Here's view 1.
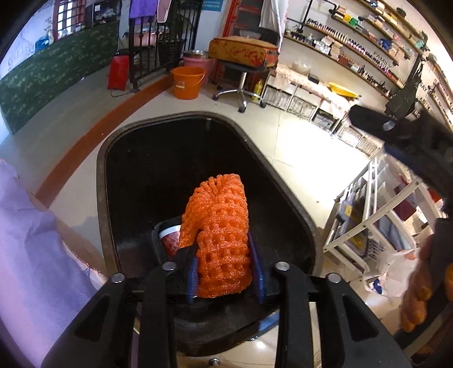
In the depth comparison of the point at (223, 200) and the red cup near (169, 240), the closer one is the point at (223, 200).
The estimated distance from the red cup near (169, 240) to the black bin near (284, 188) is 27.4 cm.
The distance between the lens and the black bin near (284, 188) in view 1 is 20.3 cm.
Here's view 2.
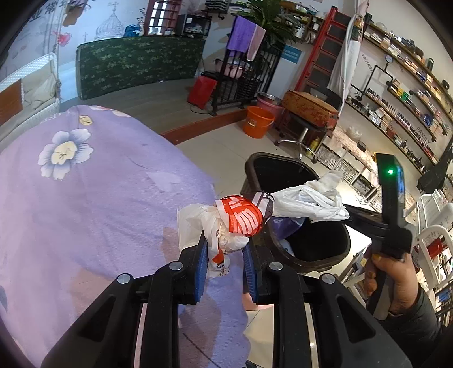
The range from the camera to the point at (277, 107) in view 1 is 160.8 cm.
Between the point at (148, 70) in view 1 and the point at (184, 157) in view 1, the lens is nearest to the point at (184, 157) in view 1.
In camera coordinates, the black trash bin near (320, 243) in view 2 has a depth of 38.4 cm.
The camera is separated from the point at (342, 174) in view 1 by 122.9 cm.
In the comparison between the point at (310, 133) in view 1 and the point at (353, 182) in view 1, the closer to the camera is the point at (353, 182) in view 1.
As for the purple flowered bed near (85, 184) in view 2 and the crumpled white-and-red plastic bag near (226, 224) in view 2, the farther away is the purple flowered bed.
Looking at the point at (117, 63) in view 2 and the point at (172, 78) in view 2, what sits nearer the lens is the point at (117, 63) in view 2.
